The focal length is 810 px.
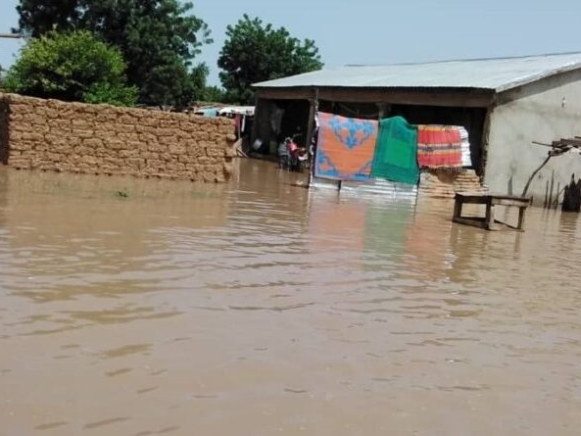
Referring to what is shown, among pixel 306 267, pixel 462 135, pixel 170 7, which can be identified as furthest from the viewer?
pixel 170 7

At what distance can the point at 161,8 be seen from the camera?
105 feet

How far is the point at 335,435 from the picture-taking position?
3.57 metres

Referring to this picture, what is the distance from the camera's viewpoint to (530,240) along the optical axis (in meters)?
11.5

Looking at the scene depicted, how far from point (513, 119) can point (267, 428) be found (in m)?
15.3

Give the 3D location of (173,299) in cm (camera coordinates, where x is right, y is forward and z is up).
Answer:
(-82, 569, -57)

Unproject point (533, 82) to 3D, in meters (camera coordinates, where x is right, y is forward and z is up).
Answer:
(5.40, 17.96, 3.00)

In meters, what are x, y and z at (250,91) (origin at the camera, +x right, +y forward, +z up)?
(-1.95, 39.14, 6.14)

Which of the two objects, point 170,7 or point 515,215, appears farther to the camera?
point 170,7

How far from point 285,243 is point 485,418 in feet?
16.6

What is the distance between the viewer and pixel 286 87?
84.4 ft

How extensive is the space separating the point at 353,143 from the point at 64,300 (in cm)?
1140

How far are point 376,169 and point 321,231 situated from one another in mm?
6493

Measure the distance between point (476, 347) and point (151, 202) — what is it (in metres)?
6.74

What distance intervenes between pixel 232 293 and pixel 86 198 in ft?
17.2

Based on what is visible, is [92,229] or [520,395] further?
[92,229]

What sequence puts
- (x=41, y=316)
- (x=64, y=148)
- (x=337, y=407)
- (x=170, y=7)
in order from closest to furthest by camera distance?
1. (x=337, y=407)
2. (x=41, y=316)
3. (x=64, y=148)
4. (x=170, y=7)

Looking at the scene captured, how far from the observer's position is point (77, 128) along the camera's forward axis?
46.0 ft

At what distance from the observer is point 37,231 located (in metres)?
7.77

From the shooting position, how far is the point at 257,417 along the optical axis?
146 inches

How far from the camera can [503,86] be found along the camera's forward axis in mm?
16874

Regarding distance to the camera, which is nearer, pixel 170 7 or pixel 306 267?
pixel 306 267

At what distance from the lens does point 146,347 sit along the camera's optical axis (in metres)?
4.51
